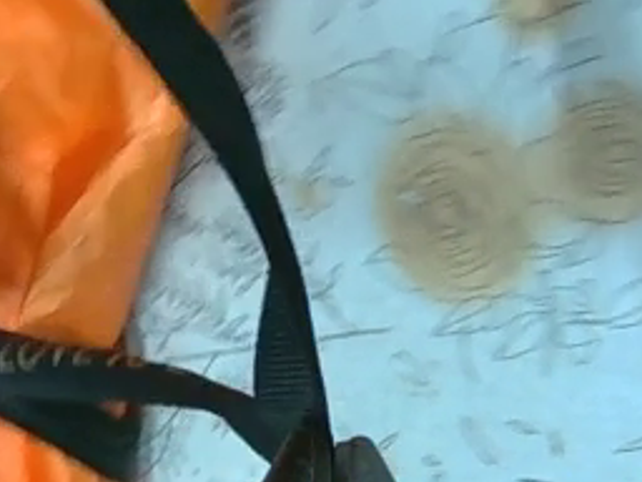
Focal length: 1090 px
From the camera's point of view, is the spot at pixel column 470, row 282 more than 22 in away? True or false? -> False
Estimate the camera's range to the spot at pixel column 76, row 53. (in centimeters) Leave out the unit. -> 29.1
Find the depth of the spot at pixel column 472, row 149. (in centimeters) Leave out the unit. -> 24.6
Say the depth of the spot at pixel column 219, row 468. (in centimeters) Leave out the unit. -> 32.7
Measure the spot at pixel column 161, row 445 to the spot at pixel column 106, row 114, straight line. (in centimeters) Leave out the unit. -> 11.1
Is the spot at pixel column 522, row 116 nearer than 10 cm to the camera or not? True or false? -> False
